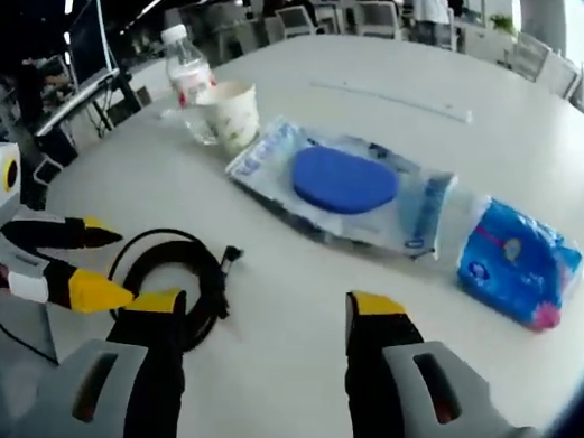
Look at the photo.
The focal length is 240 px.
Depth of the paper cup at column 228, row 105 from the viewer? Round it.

The paper cup at column 228, row 105 sits about 0.23 metres away.

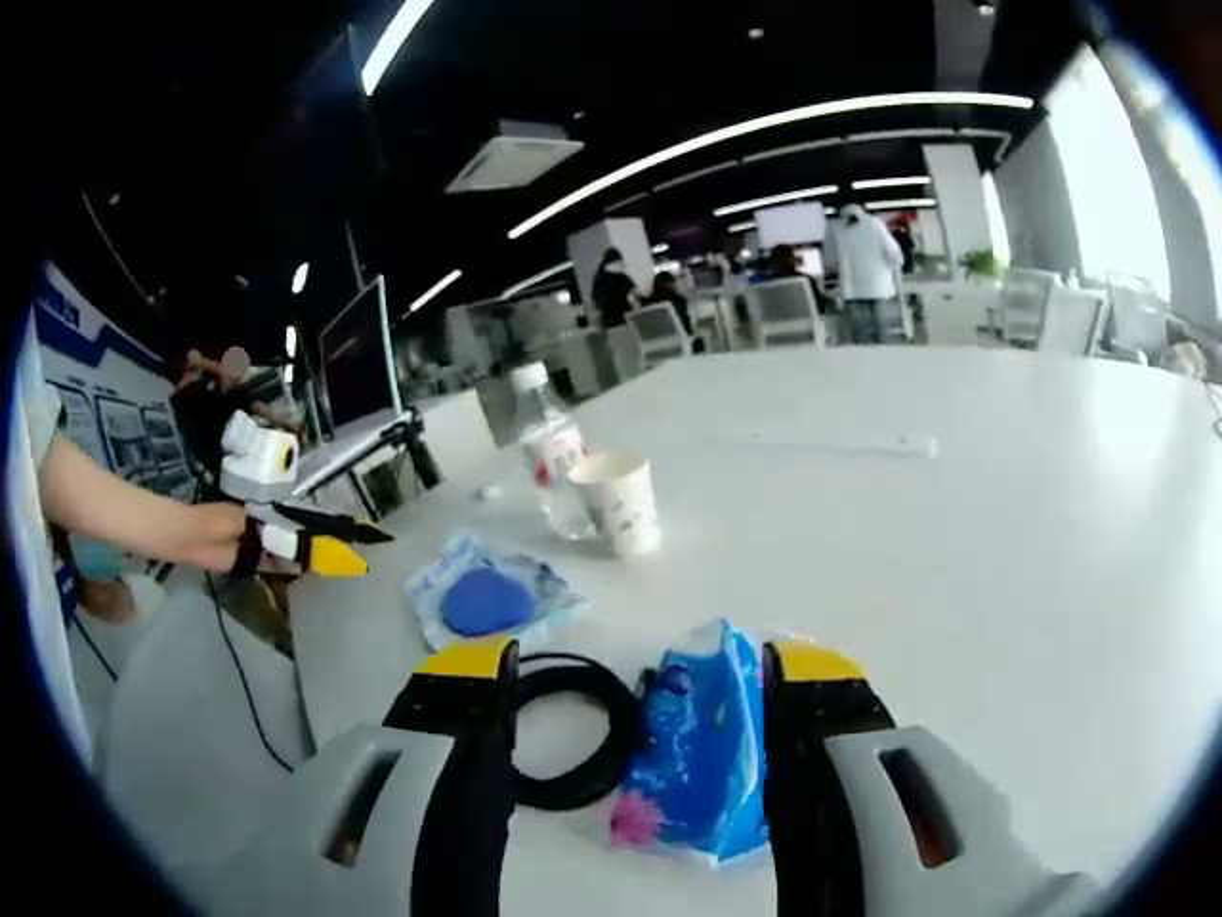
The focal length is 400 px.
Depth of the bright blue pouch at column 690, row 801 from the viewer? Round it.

The bright blue pouch at column 690, row 801 sits about 0.13 metres away.

